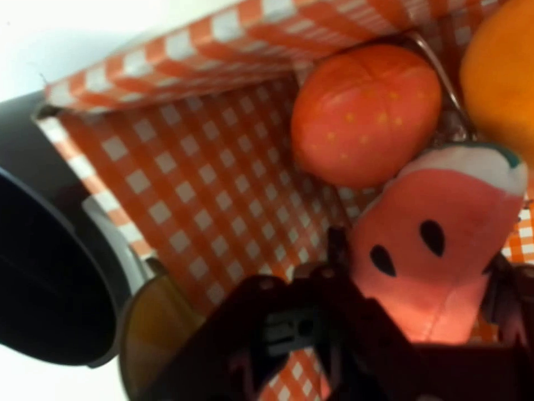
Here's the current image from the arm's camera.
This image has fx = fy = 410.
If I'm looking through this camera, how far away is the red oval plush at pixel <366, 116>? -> It's 4.9 inches away.
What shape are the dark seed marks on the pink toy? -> Teardrop-shaped
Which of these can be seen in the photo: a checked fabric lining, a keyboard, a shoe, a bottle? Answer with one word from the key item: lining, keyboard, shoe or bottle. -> Lining
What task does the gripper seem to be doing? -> It seems to be picking up a soft watermelon toy from a basket or placing it there.
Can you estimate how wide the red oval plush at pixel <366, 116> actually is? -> The red oval plush at pixel <366, 116>: about 2.0 inches.
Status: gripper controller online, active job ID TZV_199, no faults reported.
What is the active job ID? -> TZV_199
